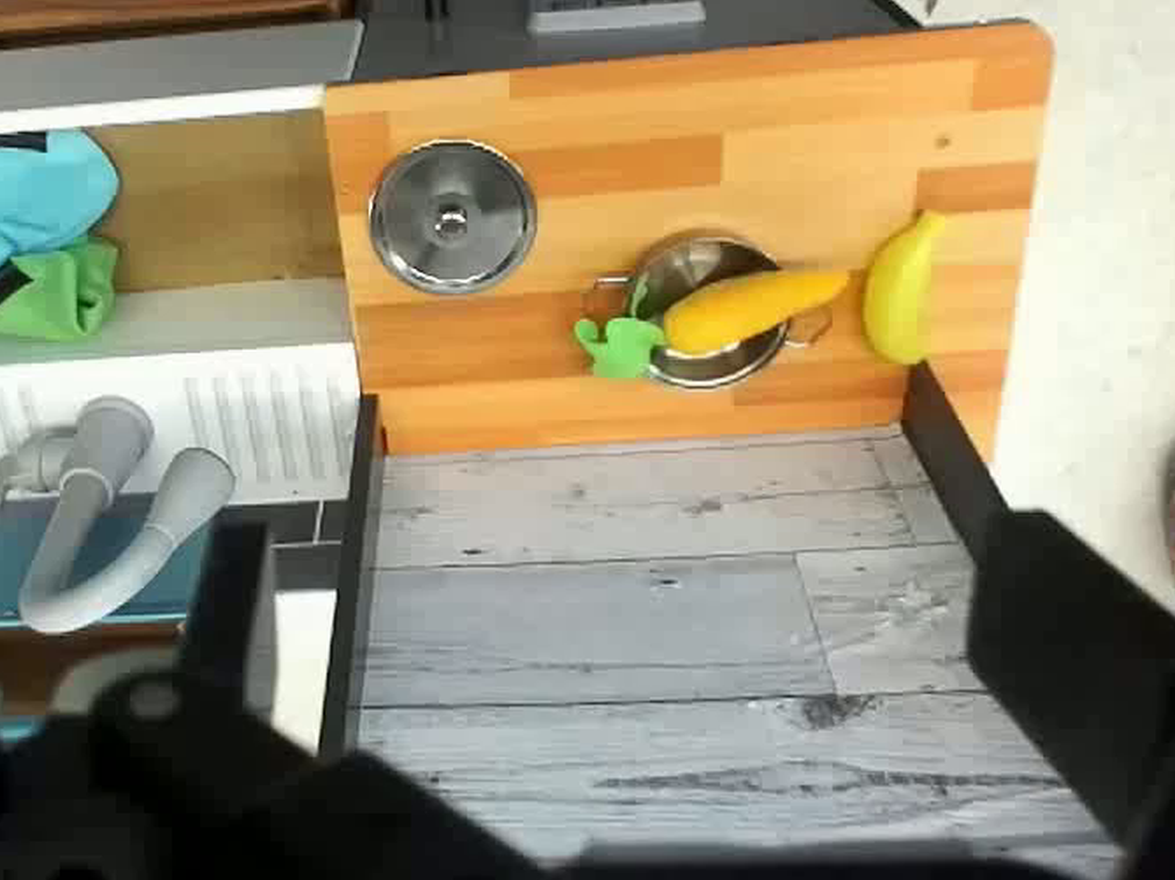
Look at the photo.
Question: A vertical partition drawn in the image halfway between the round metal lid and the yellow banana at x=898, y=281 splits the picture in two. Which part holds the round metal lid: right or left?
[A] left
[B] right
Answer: [A] left

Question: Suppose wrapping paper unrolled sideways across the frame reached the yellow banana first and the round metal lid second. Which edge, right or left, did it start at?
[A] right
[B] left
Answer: [A] right

